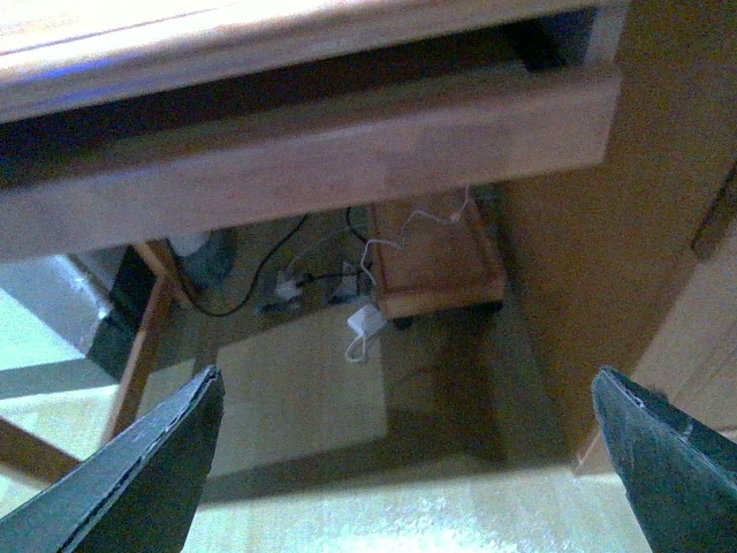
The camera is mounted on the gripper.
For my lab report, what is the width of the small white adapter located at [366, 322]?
75 mm
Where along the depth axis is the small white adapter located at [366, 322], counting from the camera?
1061 mm
